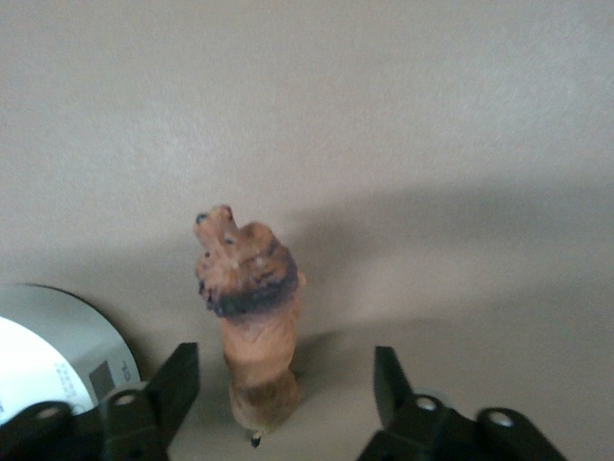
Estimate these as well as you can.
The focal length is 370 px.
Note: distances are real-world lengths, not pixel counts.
The spot at [105, 256] and the spot at [400, 225]: distance? Going straight from the spot at [105, 256] to the spot at [400, 225] covers 15.2 cm.
Point to the lion statue. Write "absent" for anything that's not in the picture. [249, 307]
